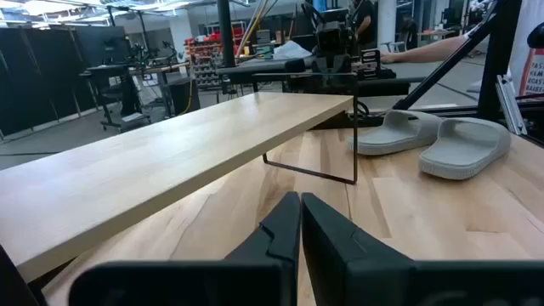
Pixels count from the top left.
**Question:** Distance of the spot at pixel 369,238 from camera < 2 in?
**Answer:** No

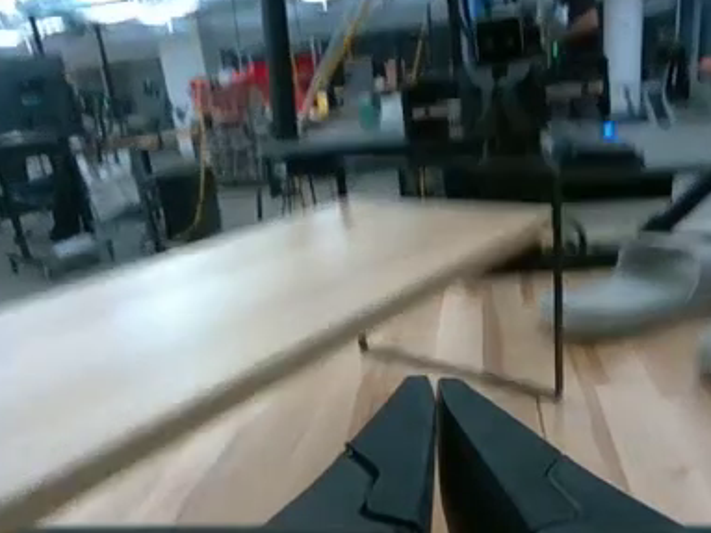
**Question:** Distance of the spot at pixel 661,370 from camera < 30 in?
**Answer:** Yes

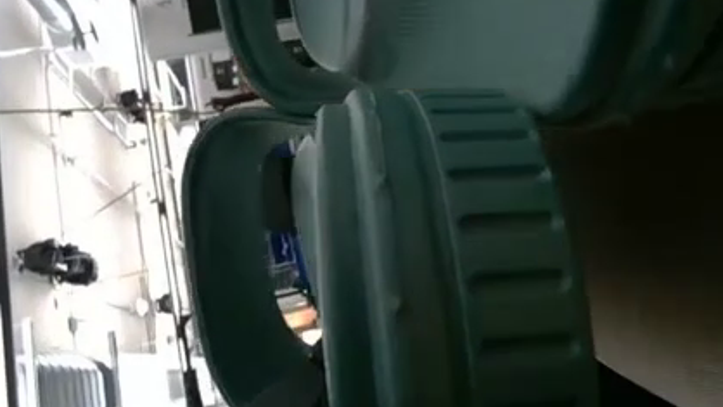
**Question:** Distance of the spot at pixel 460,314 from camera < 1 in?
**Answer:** No

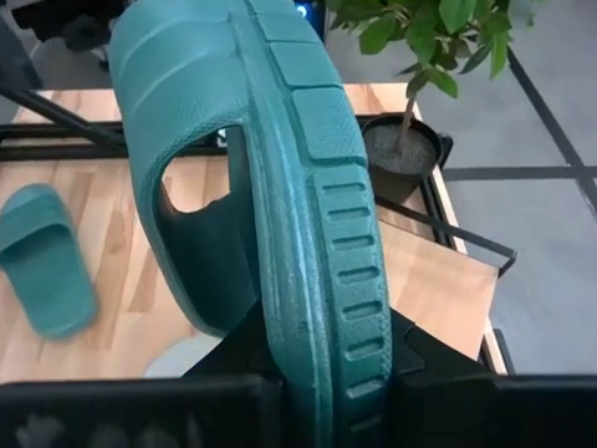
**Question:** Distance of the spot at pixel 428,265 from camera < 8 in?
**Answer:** No

